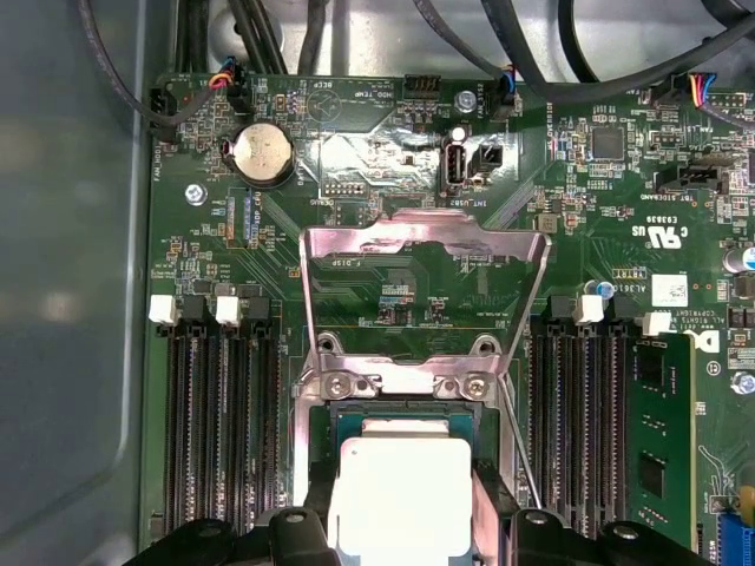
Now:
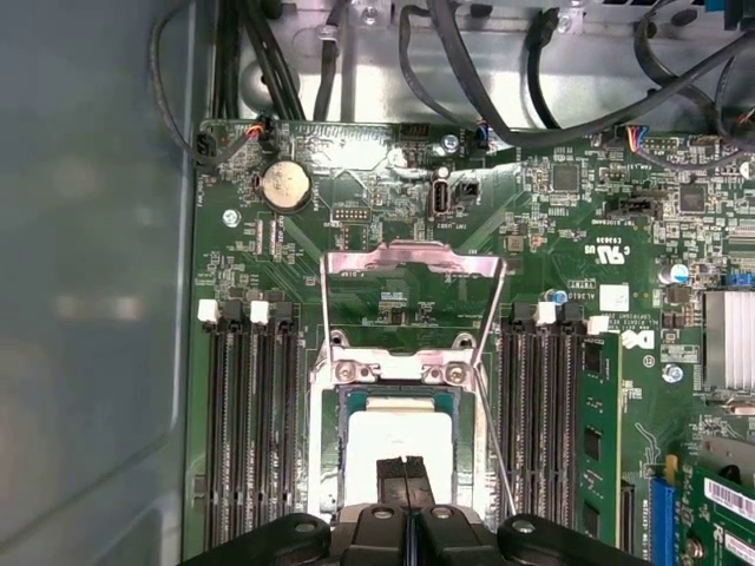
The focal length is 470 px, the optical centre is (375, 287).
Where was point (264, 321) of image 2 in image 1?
[234, 321]
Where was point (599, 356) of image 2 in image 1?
[661, 363]
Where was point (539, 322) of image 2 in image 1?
[582, 321]
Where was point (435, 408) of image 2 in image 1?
[450, 432]
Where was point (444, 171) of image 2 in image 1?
[459, 133]
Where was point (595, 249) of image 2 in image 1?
[645, 230]
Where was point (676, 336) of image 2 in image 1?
[747, 337]
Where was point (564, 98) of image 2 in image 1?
[601, 49]
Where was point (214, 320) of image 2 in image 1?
[170, 320]
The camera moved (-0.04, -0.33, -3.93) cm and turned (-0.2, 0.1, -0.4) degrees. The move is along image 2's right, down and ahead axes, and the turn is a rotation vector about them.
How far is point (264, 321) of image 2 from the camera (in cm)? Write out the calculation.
Match in image 1: (234, 321)
Lens distortion: small
Without the rotation = (234, 321) rotated by (0.2, -0.1, 0.4) degrees = (233, 318)
Shift in x = 233 - 264 = -31 px
Pixels from centre = 233 - 375 = -142 px
Depth = (focal length * move right - pixels from centre * move ahead) / shift = (470 * (-0.04) - (-142) * (-3.93)) / (-31) = (-18.8 - 558.06) / (-31) = -576.86 / (-31) = 18.6 cm
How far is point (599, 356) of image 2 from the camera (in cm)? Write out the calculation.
Match in image 1: (661, 363)
Lens distortion: small
Without the rotation = (661, 363) rotated by (0.2, -0.1, 0.4) degrees = (659, 363)
Shift in x = 659 - 599 = 60 px
Pixels from centre = 659 - 375 = 284 px
Depth = (focal length * move right - pixels from centre * move ahead) / shift = (470 * (-0.04) - 284 * (-3.93)) / 60 = (-18.8 - (-1116.12)) / 60 = 1097.32 / 60 = 18.3 cm
